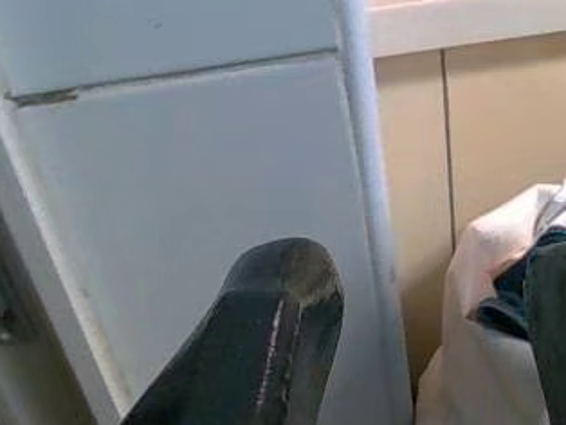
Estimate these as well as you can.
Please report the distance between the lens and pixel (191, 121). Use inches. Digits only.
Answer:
11
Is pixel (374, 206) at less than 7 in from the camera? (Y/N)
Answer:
N.
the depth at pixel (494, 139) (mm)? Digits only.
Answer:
574
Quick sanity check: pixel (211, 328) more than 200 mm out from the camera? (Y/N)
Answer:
N.
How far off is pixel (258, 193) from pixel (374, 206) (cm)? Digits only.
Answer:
5
